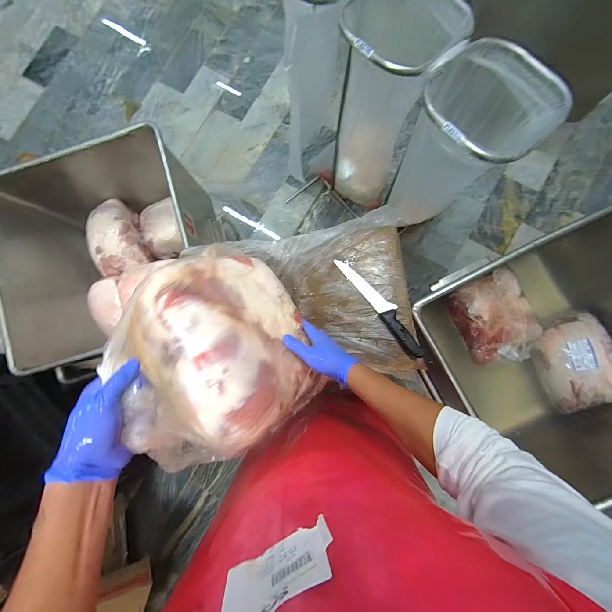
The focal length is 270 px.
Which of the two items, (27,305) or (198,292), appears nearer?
(198,292)

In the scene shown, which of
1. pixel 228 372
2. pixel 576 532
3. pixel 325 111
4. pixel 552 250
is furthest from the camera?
pixel 325 111

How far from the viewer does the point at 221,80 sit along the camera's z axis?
4.925ft

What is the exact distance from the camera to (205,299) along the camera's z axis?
447 mm

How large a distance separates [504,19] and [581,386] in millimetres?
1315

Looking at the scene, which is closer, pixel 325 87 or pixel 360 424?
pixel 360 424

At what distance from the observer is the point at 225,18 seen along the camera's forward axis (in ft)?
4.89

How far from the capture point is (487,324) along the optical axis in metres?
0.98

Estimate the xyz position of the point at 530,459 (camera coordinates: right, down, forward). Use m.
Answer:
(0.258, 0.177, 0.314)

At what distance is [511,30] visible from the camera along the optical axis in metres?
0.99

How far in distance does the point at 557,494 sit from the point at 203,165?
173.6 cm

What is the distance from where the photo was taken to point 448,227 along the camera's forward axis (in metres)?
1.40

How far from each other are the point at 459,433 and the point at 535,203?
1550 mm

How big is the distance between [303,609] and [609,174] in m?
2.07

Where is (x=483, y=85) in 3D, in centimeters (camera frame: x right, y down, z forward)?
(49.0, -60.9, 75.4)

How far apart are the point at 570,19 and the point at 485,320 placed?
3.383 ft

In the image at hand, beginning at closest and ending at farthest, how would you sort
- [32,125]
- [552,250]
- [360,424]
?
[360,424], [552,250], [32,125]

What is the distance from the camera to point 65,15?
1486 millimetres

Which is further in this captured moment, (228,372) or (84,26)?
(84,26)

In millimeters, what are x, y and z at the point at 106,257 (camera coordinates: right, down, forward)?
(-773, -187, 1061)

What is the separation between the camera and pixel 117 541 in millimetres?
1075

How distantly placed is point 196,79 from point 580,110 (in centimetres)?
179.4

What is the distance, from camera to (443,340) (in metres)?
1.05
